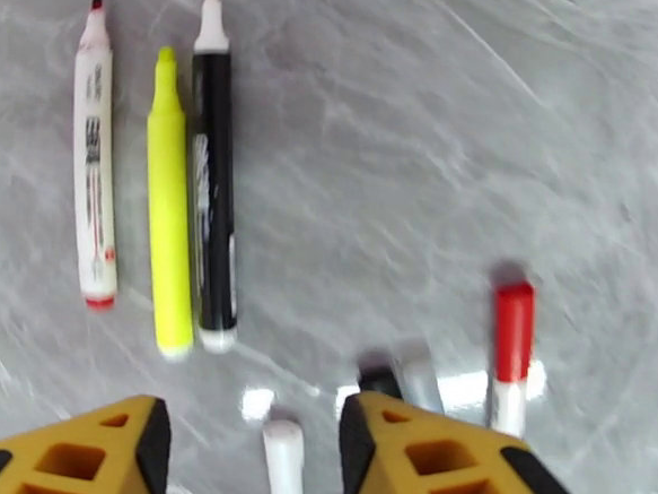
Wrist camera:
- If x runs from the photo's left edge rightward, is the red-capped pen at (514, 356)'s x minus the white pen at (282, 464)'s x positive?
- Yes
- Looking from the camera, where would a wedge on the red-capped pen at (514, 356) stop it from drifting sideways into the white pen at (282, 464), left or right?
- Left
- Which is nearer to bumping into the top border of the picture: the white pen at (282, 464) or the red-capped pen at (514, 356)?
- The red-capped pen
